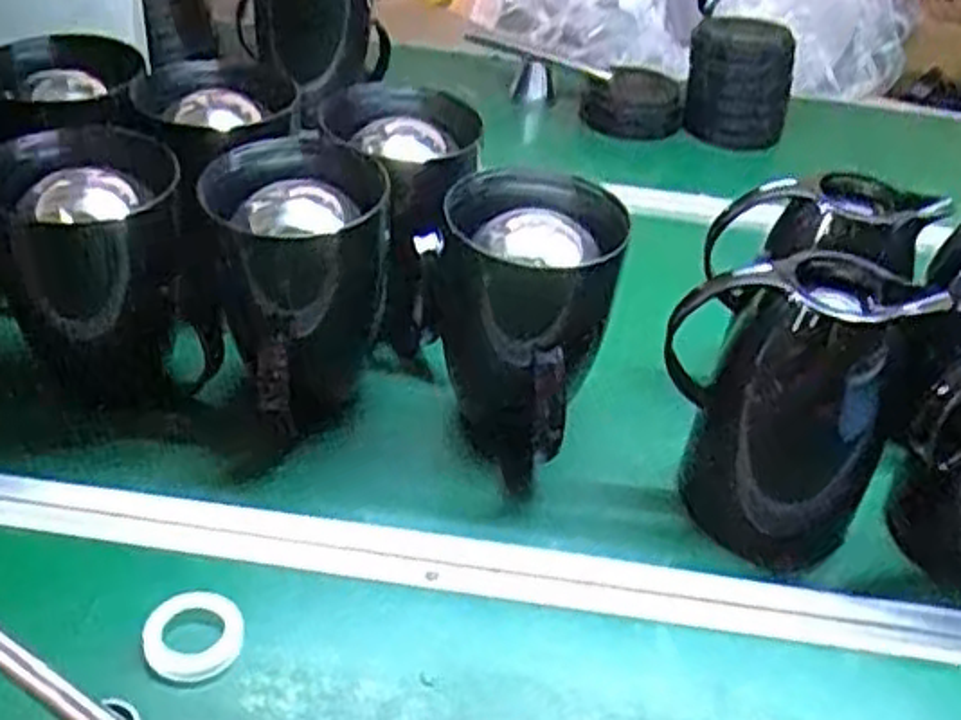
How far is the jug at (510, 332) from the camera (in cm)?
76.0
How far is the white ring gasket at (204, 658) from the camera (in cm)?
62.3
